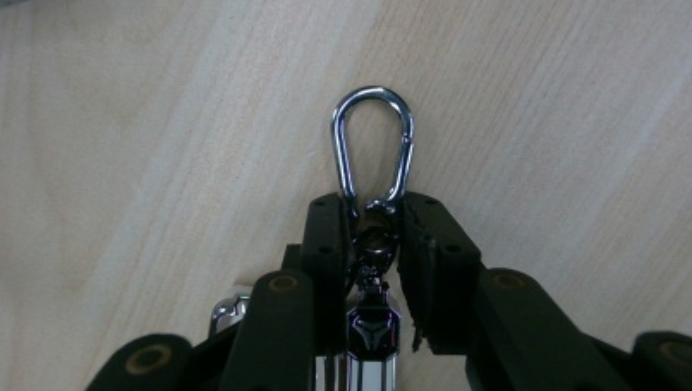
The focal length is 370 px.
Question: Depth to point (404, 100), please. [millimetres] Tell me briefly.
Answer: The scene depth at point (404, 100) is 102 mm.

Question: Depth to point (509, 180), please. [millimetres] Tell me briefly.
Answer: The scene depth at point (509, 180) is 107 mm.

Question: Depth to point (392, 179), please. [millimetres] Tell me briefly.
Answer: The scene depth at point (392, 179) is 101 mm.

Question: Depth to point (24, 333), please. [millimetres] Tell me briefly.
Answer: The scene depth at point (24, 333) is 121 mm.

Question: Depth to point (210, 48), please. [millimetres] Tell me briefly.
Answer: The scene depth at point (210, 48) is 100 mm.

